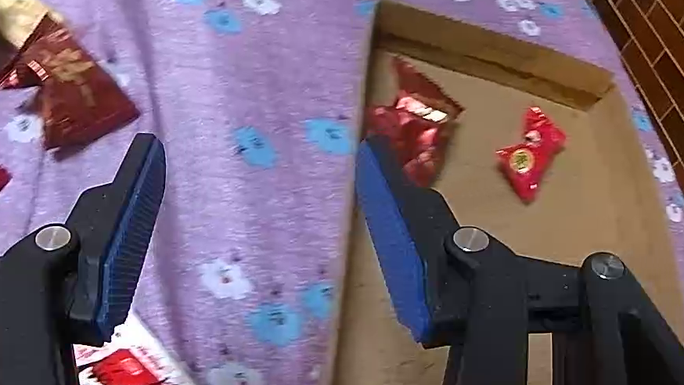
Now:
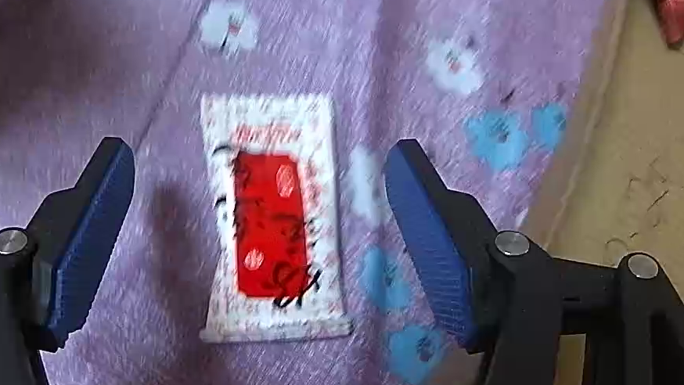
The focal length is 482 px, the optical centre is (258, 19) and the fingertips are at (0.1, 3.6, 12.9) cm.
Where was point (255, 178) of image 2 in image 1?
[113, 375]
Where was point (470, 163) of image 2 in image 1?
[258, 346]
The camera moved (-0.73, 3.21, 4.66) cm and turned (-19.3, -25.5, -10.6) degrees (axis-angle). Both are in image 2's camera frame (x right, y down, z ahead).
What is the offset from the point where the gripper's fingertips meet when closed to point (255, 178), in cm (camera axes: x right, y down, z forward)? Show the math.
Same point in image 1: (113, 375)
Lens distortion: too large to triangulate
Depth by eye: about 13.6 cm
Right of the camera: about -0.1 cm
Down from the camera: about 4.7 cm
Offset = (right, down, depth) - fingertips = (-0.1, 4.7, 13.6) - (0.1, 3.6, 12.9) = (-0.2, 1.1, 0.7) cm
Is that point where the fingertips would close? maybe
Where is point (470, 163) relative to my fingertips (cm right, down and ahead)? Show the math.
Same point in image 1: (258, 346)
Lens distortion: too large to triangulate
Depth by eye: about 13.6 cm
Right of the camera: about 6.7 cm
Down from the camera: about 4.5 cm
Offset = (right, down, depth) - fingertips = (6.7, 4.5, 13.6) - (0.1, 3.6, 12.9) = (6.6, 0.9, 0.7) cm
Is that point where the fingertips would close? no
